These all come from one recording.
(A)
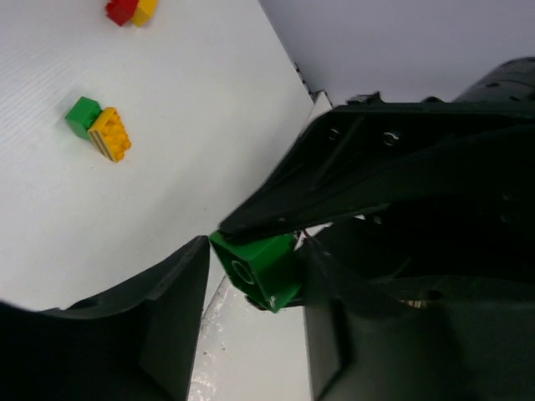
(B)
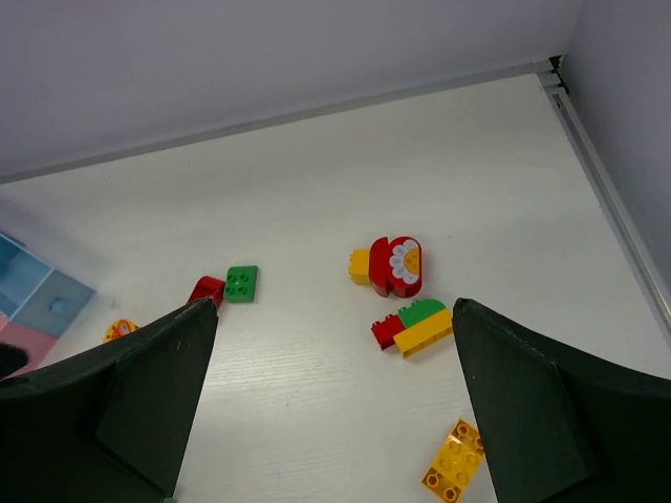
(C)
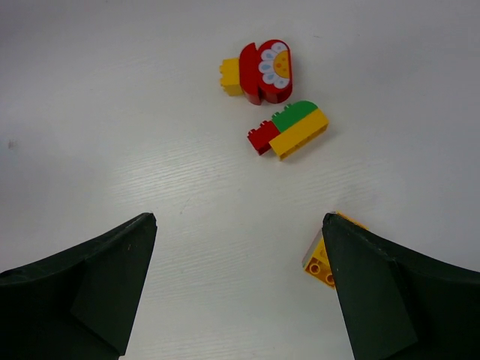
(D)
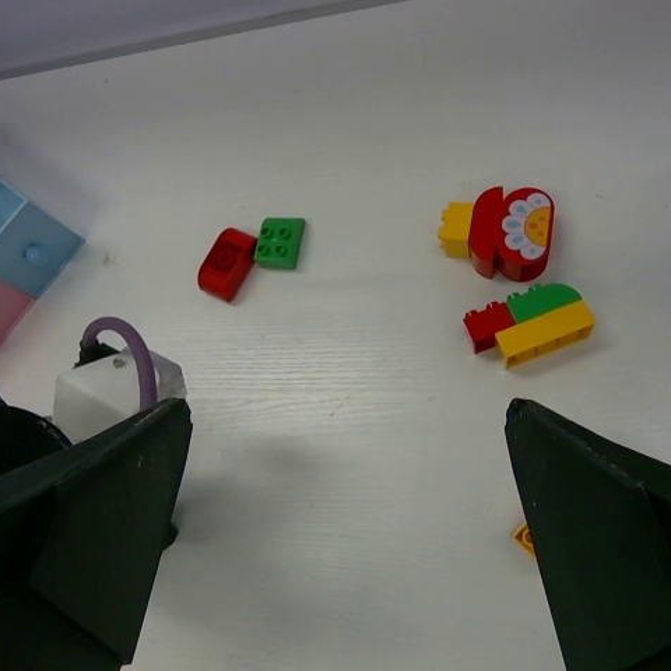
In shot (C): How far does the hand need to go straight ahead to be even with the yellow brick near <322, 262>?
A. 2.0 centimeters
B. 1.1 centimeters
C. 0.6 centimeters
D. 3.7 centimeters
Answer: D
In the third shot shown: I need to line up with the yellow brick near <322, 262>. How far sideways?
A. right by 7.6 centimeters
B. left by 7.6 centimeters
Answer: A
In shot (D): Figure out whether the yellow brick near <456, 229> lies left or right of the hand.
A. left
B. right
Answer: B
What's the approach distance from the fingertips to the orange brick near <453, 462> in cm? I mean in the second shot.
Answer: 1.1 centimeters
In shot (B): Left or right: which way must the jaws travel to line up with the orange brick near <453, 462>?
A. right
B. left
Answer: A
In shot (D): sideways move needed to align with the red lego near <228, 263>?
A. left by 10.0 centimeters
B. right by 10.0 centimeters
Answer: A
